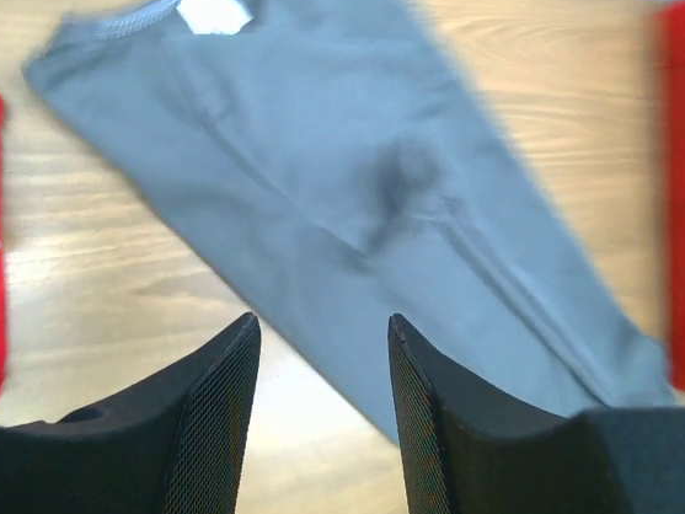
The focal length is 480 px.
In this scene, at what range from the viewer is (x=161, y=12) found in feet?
0.881

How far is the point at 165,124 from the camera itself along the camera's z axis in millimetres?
272

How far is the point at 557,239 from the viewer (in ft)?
1.413

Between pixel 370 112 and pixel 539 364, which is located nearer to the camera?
pixel 370 112

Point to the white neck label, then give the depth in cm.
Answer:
(215, 9), 28.2 cm

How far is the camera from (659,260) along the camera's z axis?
0.509 metres

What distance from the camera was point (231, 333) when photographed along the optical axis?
0.411 feet

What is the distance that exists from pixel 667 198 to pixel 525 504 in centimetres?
56.8

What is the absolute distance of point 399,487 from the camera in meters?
0.361

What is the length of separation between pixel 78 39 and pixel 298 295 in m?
0.188

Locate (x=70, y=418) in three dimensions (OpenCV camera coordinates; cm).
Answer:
(-4.2, 2.5, 7.3)

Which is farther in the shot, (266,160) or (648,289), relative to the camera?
(648,289)

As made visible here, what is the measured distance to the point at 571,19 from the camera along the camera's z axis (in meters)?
0.427

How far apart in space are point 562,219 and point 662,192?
0.161 metres

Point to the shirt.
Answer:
(351, 171)

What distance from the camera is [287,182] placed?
1.009ft

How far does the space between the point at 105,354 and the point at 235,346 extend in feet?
0.612

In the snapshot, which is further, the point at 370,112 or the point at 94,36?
the point at 370,112

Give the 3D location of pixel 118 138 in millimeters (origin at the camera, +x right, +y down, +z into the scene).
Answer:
(-122, -65, 261)
